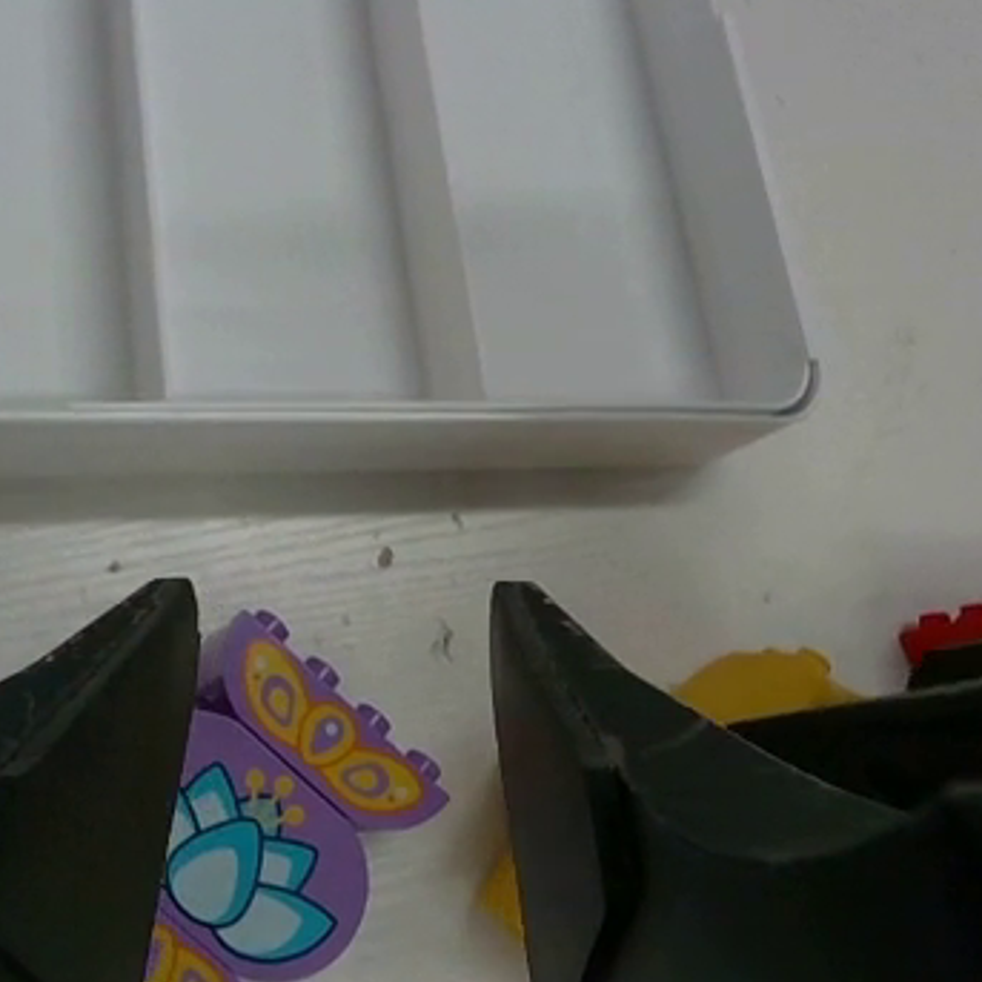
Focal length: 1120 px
Is 4 in more than the distance from the fingertips to the white tray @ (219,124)?
a: Yes b: No
b
